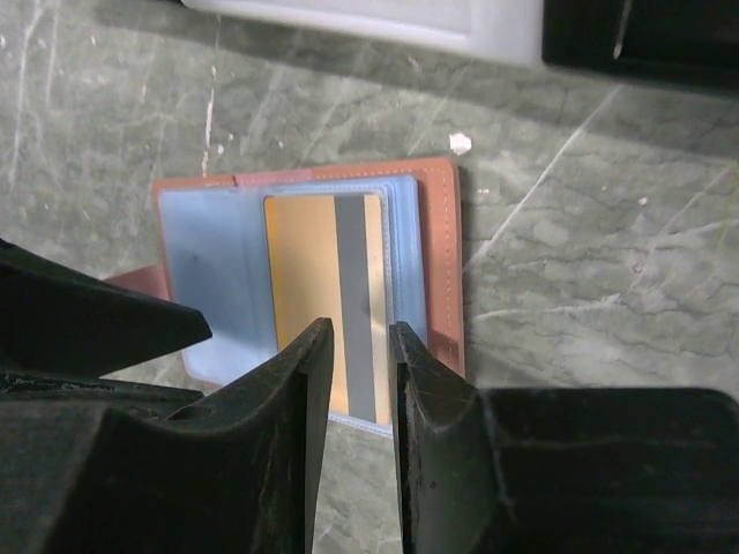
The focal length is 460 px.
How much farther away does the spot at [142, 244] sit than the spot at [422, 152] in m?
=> 0.095
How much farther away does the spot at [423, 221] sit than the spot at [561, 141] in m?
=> 0.021
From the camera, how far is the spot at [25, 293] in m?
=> 0.161
